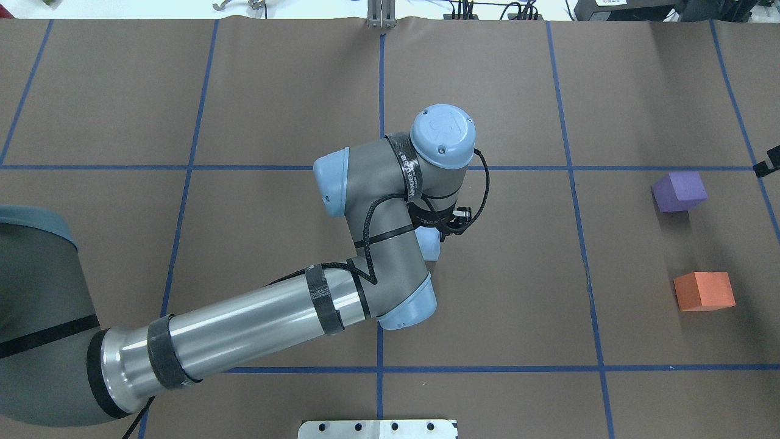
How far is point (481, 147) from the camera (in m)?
0.921
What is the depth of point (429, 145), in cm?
47.7
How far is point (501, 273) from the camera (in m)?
0.823
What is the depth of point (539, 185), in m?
0.892
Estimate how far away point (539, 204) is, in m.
0.875
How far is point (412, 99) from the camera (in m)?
0.967
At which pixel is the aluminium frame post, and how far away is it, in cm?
(381, 14), 99.0 cm
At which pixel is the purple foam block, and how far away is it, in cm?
(676, 191), 82.2 cm
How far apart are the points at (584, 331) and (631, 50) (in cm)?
69.1
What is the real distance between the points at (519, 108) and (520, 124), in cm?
4.6
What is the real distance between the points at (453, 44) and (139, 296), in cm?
86.5
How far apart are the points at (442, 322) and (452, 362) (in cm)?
7.2
